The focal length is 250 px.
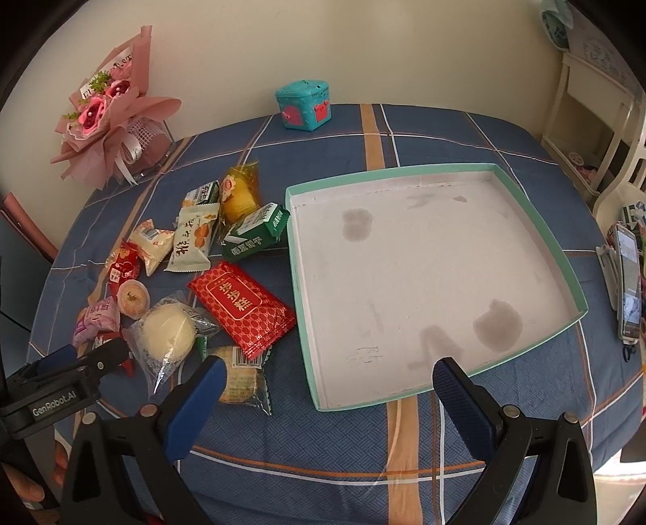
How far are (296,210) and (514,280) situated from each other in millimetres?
256

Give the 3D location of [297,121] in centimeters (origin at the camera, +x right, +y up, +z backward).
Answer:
(-5.3, 28.9, -36.9)

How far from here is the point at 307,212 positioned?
27.7 centimetres

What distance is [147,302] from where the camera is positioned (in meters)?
0.245

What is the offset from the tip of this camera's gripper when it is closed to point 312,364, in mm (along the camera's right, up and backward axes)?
(-13, -28, -65)

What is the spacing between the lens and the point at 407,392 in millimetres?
176

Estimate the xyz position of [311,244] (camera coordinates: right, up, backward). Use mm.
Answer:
(-17, 41, -255)

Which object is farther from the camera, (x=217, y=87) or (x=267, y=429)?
(x=217, y=87)

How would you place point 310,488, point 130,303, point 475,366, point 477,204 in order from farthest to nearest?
1. point 477,204
2. point 130,303
3. point 475,366
4. point 310,488

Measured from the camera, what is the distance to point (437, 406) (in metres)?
0.167

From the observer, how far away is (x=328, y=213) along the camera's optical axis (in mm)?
272

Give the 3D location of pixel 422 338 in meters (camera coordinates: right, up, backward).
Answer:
(0.080, -0.045, -0.195)

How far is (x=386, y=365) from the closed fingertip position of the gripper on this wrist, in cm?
8.0

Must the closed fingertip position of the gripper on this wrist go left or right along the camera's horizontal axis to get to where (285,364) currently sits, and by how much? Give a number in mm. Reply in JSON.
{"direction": "left", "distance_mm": 36}

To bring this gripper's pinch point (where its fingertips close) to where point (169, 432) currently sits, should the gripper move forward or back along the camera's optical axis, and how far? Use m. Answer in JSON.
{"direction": "back", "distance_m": 0.076}

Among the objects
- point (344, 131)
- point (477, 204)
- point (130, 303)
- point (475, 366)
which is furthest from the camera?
point (344, 131)

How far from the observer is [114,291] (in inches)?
9.10

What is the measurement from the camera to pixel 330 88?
0.398 m

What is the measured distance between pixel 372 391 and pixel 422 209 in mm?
202

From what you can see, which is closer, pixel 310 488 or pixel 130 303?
pixel 310 488

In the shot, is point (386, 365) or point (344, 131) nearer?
point (386, 365)

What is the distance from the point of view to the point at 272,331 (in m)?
0.201

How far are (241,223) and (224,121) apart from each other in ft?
1.351

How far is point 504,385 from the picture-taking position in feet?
0.536

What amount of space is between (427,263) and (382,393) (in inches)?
5.04

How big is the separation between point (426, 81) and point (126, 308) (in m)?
0.644

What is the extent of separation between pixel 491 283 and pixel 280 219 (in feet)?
0.710
